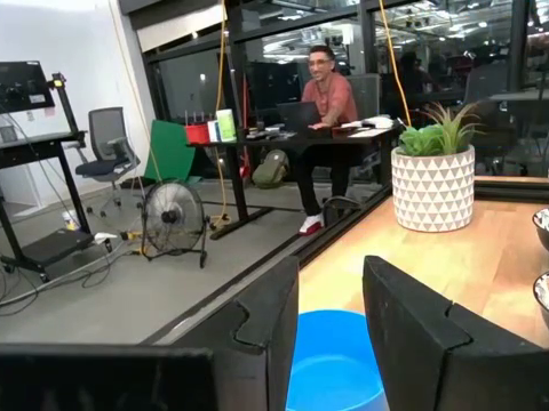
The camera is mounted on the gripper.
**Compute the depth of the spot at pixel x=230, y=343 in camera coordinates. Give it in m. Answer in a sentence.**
The spot at pixel x=230, y=343 sits 0.058m from the camera.

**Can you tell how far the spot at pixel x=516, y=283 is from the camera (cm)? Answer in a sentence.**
In camera coordinates, the spot at pixel x=516, y=283 has a depth of 41.8cm.

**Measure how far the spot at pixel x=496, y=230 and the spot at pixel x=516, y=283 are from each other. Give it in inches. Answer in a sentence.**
Between the spot at pixel x=496, y=230 and the spot at pixel x=516, y=283, the distance is 6.5in.

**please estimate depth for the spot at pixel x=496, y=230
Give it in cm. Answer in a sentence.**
From the viewpoint of this photo, the spot at pixel x=496, y=230 is 56.0cm away.

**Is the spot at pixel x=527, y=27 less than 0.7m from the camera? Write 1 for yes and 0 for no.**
0

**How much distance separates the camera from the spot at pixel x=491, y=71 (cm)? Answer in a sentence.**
From where the picture was taken, the spot at pixel x=491, y=71 is about 266.8cm away.

